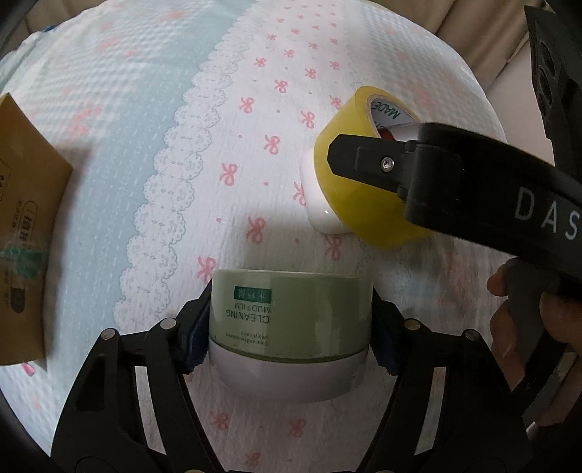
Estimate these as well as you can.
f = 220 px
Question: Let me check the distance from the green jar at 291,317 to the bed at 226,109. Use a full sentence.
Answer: A straight line from the green jar at 291,317 to the bed at 226,109 would be 6.5in long.

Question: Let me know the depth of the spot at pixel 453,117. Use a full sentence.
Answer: From the viewpoint of this photo, the spot at pixel 453,117 is 8.8in away.

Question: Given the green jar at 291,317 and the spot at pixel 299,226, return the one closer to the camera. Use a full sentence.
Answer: From the camera's viewpoint, the closer of the green jar at 291,317 and the spot at pixel 299,226 is the green jar at 291,317.

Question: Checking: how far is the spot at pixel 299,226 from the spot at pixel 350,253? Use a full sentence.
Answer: The estimated distance from the spot at pixel 350,253 to the spot at pixel 299,226 is 1.5in.

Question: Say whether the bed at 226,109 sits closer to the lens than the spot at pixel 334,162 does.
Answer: no

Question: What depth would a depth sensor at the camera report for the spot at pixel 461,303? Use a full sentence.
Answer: The z-distance from the camera to the spot at pixel 461,303 is 5.8in.

